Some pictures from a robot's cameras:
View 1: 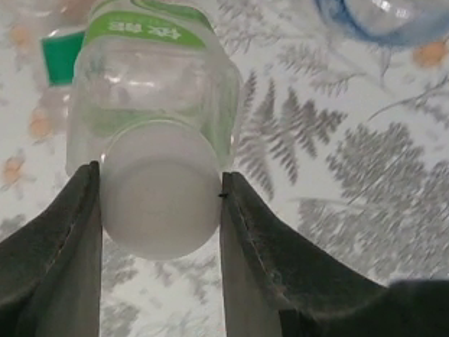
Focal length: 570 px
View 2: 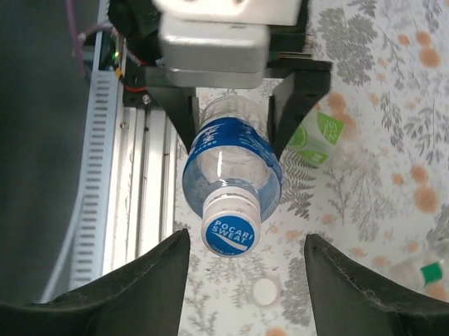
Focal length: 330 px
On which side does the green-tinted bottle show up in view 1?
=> left
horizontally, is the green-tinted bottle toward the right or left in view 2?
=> right
